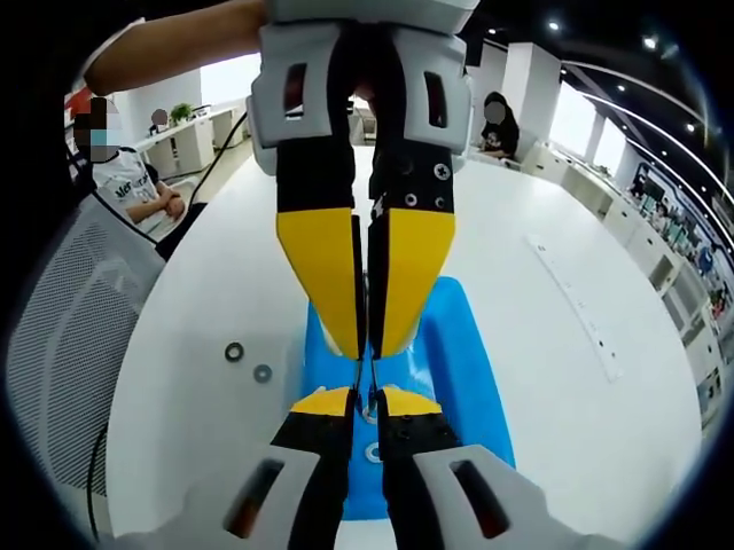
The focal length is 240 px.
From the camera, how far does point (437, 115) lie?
70 millimetres

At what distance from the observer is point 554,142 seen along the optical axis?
290.8 centimetres

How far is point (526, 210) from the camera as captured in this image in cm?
46.2

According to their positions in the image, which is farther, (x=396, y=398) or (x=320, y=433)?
(x=396, y=398)

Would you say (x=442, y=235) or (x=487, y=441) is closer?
(x=442, y=235)

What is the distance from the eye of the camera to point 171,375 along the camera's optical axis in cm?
15.5

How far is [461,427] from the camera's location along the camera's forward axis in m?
0.150

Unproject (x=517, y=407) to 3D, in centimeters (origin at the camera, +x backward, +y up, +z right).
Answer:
(-16.9, -11.6, 13.4)

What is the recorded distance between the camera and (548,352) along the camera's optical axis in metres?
0.210

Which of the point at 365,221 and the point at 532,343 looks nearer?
the point at 532,343

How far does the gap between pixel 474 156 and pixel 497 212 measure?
173.1 centimetres

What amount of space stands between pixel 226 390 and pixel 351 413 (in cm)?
14.0

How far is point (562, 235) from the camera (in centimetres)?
40.8

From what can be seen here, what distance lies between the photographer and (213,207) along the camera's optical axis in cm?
35.5

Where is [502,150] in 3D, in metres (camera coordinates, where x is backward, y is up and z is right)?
(-1.712, 1.159, 1.186)

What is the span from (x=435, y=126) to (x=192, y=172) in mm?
3656

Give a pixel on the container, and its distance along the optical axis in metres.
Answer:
(460, 345), 0.178 metres

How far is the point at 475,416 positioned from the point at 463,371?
0.038m
